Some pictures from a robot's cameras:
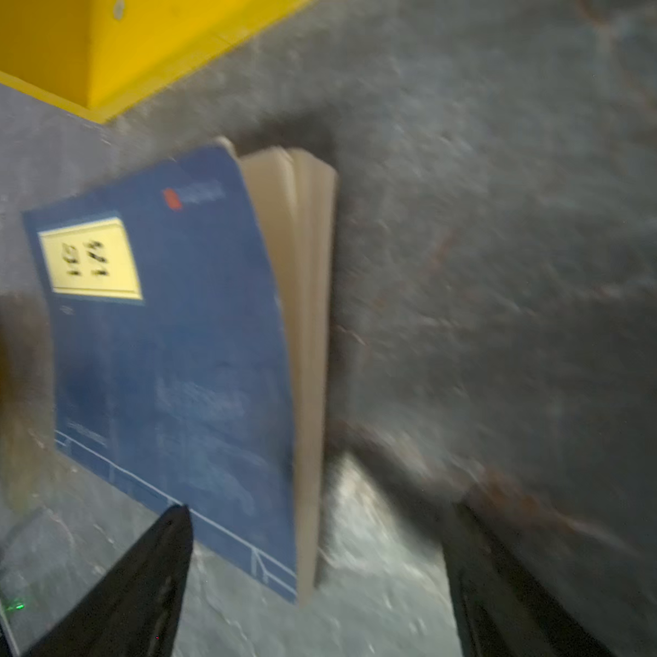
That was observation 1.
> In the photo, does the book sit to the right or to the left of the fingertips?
Left
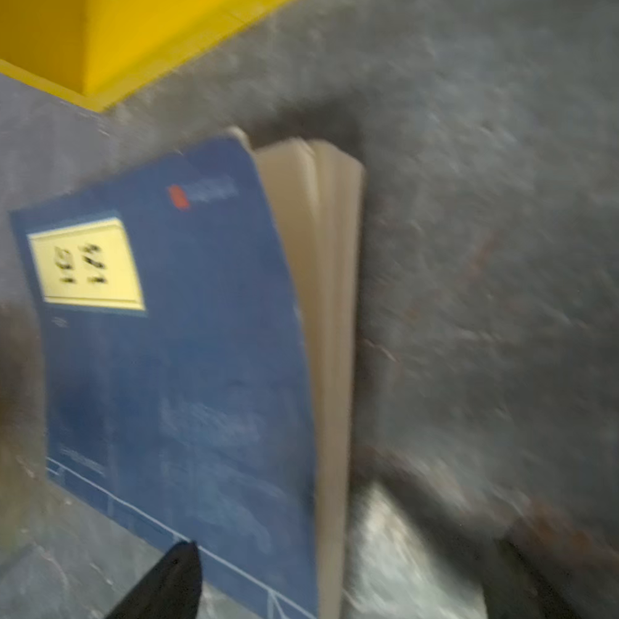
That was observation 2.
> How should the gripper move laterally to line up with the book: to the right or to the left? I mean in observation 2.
Left
